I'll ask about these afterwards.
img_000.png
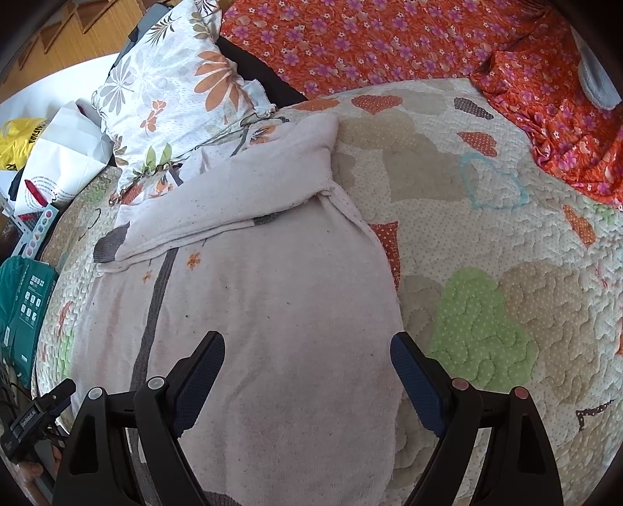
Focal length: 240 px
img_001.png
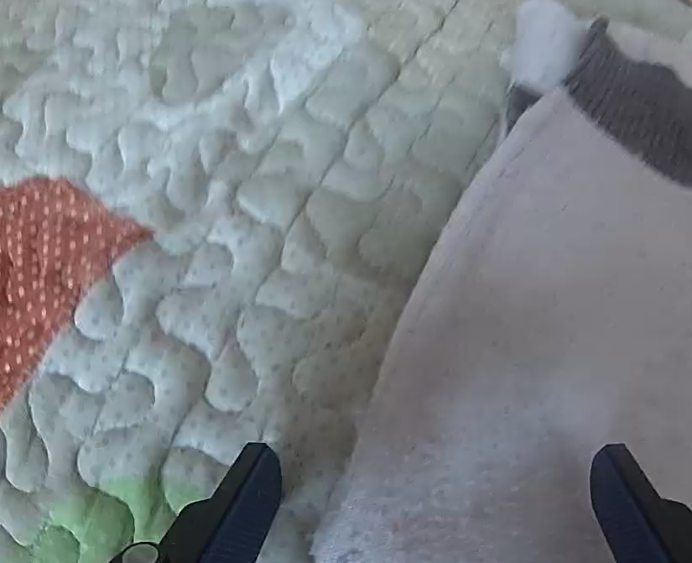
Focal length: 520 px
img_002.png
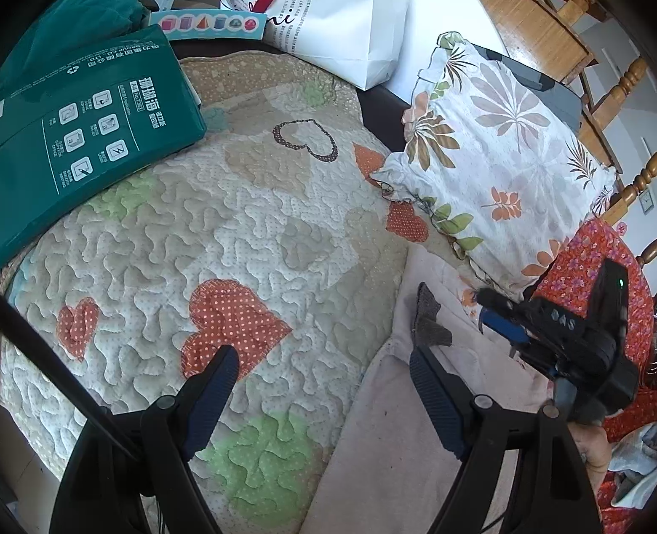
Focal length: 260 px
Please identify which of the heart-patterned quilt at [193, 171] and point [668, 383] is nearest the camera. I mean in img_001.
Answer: point [668, 383]
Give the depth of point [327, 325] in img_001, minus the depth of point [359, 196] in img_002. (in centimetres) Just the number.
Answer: -21.5
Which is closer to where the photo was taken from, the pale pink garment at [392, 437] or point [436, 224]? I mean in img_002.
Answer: pale pink garment at [392, 437]
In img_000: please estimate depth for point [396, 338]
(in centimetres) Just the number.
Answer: 10.5
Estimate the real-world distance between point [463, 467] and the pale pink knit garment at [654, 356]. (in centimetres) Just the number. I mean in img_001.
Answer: 6.6
